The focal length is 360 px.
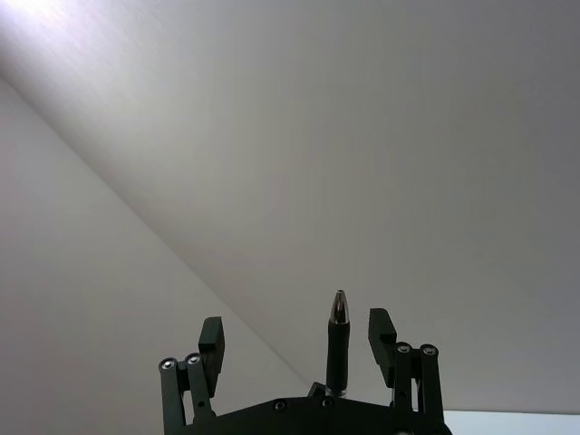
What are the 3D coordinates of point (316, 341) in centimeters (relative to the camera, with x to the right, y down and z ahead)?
(5.9, 25.2, 72.8)

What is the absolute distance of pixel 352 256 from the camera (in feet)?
1.59

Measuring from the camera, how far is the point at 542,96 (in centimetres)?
23.9

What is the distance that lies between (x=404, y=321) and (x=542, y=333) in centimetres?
17.0

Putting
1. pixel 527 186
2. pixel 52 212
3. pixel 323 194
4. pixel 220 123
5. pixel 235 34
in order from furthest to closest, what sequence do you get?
pixel 52 212, pixel 220 123, pixel 323 194, pixel 235 34, pixel 527 186

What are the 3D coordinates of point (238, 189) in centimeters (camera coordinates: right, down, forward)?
(-7.6, -4.3, 55.3)

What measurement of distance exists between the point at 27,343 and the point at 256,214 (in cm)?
54.8

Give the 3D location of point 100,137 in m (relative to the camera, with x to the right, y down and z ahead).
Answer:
(-0.401, -0.172, 0.757)

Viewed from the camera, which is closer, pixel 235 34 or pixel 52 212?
pixel 235 34

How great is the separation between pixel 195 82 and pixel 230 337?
24.31 inches

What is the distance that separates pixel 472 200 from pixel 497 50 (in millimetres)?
130

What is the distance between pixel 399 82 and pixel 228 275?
23.10 inches

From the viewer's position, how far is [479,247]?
0.35 metres

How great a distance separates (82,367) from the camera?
72.2 cm

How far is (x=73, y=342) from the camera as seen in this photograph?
0.73 metres

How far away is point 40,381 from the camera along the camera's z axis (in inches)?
27.13

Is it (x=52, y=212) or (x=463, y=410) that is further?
(x=52, y=212)

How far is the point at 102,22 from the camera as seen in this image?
1.630 ft

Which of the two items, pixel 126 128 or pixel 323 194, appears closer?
pixel 323 194

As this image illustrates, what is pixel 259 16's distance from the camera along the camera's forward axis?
0.34 m

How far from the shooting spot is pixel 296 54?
33.9 centimetres

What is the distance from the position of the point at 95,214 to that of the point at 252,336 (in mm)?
479

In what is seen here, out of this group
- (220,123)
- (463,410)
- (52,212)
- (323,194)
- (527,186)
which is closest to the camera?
(527,186)
